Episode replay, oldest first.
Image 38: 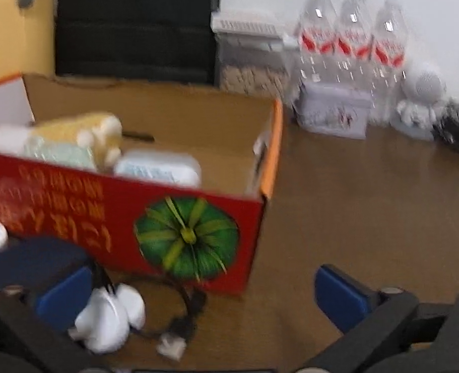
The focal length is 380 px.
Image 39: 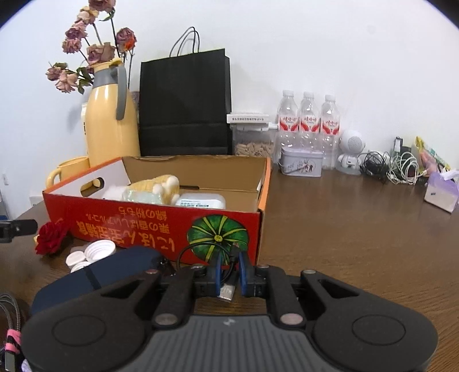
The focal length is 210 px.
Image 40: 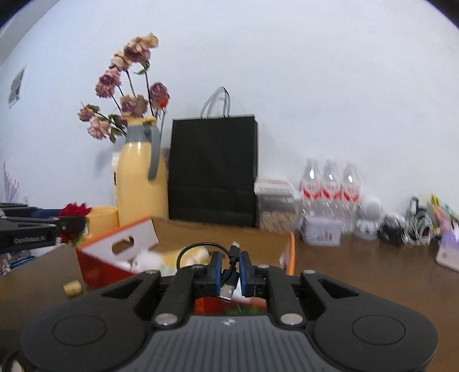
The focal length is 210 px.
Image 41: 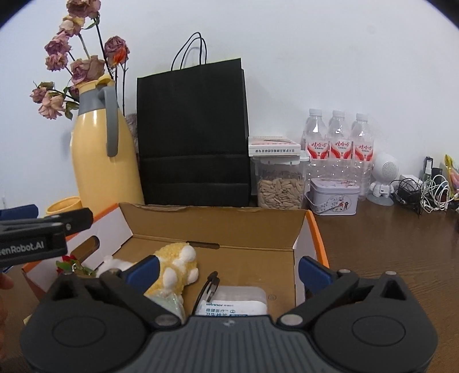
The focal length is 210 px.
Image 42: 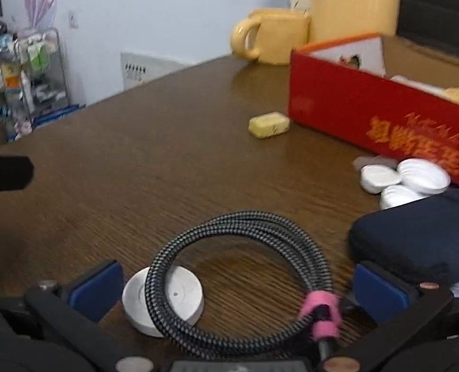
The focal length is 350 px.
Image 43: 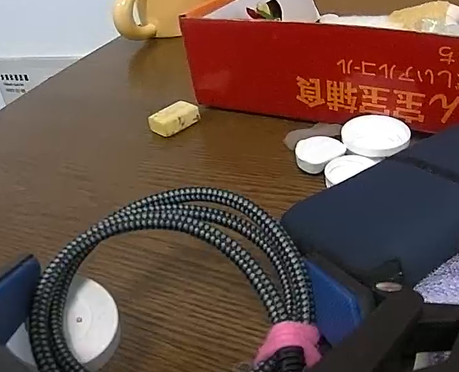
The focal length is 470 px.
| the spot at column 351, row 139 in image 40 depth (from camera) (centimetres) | 57.1 |
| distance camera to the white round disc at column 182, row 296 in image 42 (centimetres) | 15.9 |
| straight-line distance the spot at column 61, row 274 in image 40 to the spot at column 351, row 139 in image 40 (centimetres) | 83.9 |
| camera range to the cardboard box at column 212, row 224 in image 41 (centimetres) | 32.7 |
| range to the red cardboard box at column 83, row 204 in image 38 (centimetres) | 20.4 |
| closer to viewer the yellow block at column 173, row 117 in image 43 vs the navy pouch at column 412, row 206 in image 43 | navy pouch |
